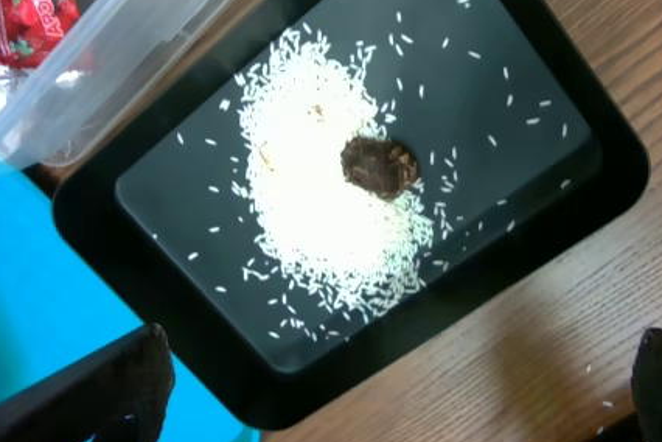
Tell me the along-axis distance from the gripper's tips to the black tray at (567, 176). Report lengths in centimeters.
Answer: 18.6
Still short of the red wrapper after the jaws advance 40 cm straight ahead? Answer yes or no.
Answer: No
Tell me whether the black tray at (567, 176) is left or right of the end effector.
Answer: right
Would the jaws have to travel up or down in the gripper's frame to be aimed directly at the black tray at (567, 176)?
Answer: down
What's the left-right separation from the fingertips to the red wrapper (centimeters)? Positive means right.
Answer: -18.0
